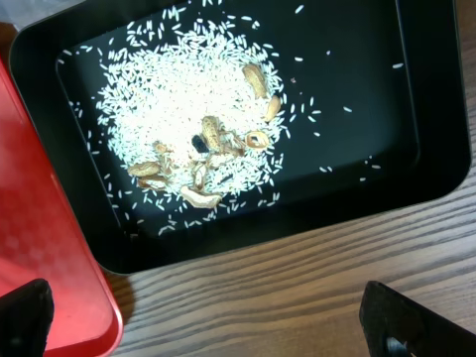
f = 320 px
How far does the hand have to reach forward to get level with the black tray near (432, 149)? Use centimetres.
14.6 cm.
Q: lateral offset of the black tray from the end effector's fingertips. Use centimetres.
Right 16.2 cm.
